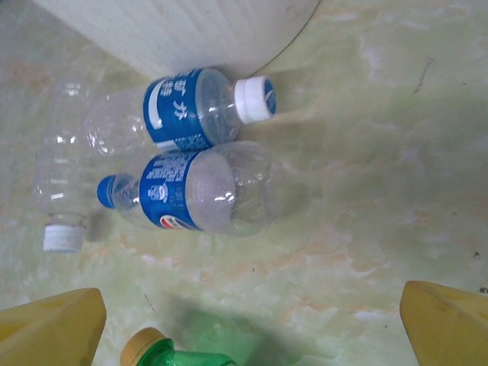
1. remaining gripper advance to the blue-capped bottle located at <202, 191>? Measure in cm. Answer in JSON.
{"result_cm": 9.0}
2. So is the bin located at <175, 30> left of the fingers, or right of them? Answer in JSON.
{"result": "left"}
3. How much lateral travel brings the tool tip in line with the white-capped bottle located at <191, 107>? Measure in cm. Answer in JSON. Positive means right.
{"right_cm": -3.9}
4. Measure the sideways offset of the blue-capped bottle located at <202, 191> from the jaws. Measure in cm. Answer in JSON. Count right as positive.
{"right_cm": -2.8}
